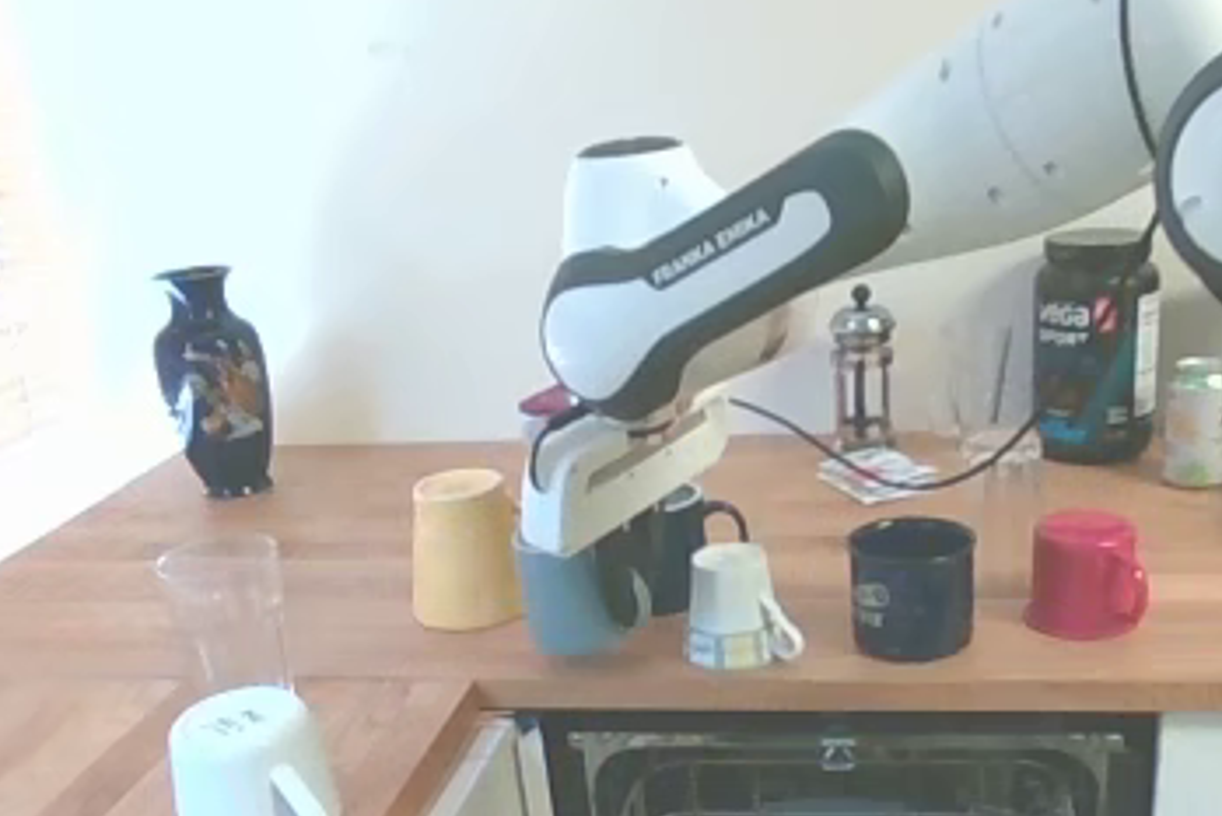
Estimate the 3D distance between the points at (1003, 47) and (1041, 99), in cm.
3.2
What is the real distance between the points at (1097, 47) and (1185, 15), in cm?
3.7
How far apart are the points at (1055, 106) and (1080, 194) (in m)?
0.049
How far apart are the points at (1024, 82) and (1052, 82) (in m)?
0.014
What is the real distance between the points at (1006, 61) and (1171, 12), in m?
0.076
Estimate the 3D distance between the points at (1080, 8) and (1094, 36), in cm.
1.5
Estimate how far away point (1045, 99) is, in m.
0.605
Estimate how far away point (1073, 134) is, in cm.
60.7
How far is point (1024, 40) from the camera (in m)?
0.606
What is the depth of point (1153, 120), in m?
0.591
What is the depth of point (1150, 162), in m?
0.615
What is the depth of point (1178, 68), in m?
0.571
